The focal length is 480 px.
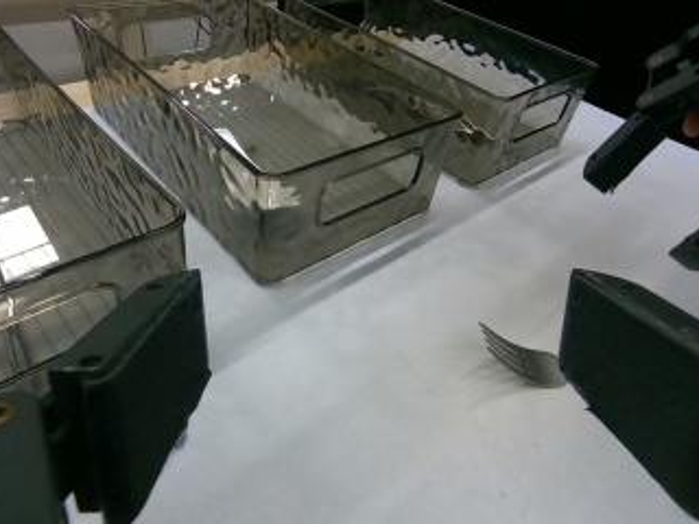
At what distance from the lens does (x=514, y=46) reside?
18.13 inches

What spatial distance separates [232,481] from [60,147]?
0.243m

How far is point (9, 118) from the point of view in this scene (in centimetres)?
35.2

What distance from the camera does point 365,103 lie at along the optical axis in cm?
36.2

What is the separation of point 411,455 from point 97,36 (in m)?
0.327

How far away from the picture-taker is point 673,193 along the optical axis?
421mm

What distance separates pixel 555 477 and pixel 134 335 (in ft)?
0.682

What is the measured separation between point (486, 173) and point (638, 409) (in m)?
0.321

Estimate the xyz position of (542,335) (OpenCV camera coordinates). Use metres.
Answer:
(0.112, 0.043, 0.276)

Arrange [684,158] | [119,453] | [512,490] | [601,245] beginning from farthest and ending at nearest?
1. [684,158]
2. [601,245]
3. [512,490]
4. [119,453]

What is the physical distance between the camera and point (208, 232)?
0.983ft

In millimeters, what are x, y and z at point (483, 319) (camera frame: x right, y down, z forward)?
(79, 34, 279)

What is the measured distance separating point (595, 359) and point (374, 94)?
304 mm

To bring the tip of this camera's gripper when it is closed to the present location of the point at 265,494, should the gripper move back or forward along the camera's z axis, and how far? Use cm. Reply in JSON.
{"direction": "forward", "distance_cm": 7.7}

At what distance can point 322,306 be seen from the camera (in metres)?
0.269

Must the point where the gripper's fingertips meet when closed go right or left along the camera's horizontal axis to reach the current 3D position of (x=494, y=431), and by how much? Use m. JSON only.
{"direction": "right", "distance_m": 0.060}

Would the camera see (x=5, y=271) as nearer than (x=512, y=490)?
No

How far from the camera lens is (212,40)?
433mm

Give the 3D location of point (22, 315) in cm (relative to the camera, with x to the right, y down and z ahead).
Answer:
(-11.4, 1.9, 16.4)

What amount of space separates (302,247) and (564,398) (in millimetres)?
162

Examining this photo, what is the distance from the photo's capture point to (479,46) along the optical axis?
48.7 cm

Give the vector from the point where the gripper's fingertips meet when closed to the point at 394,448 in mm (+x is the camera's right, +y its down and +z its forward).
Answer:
(11, 77, 99)

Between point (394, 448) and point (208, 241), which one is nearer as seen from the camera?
point (394, 448)

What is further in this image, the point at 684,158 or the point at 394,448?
the point at 684,158

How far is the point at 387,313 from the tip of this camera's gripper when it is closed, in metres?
0.161

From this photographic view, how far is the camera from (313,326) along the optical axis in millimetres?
258

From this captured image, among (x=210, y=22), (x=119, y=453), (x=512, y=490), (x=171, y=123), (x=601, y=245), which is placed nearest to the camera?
(x=119, y=453)
